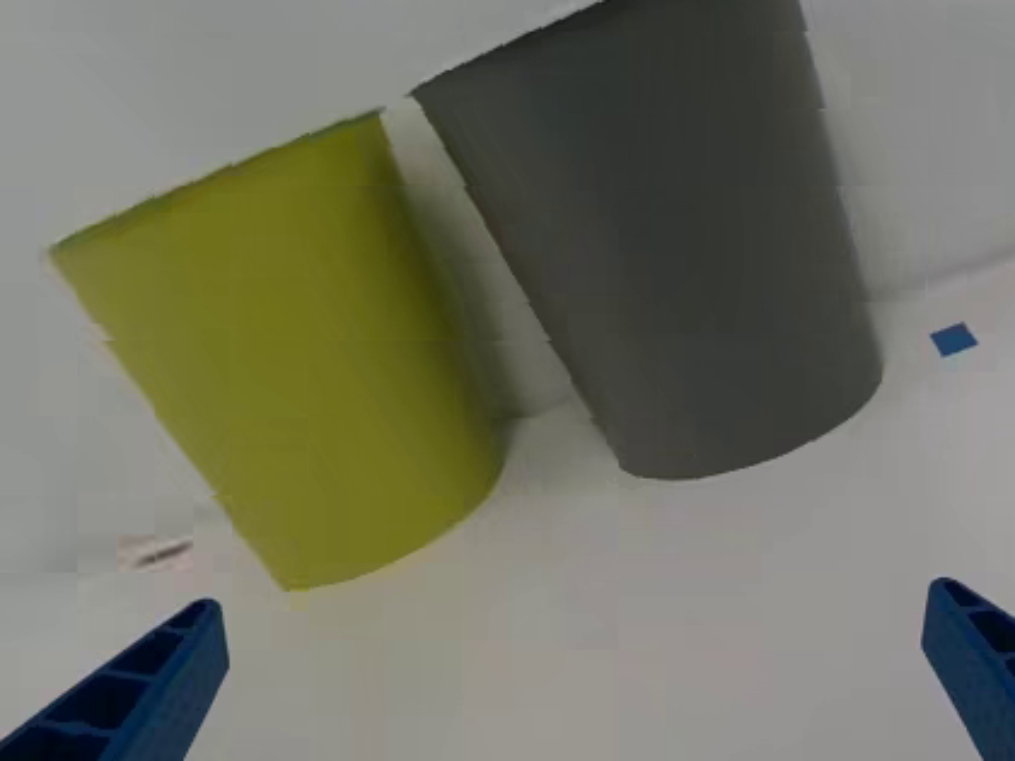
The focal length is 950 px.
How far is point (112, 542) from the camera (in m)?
0.746
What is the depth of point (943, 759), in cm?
26.1
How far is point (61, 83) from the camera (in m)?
0.616
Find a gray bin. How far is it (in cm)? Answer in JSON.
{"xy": [689, 218], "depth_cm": 42.2}
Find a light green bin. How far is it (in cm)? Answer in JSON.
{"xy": [305, 366], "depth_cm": 48.8}
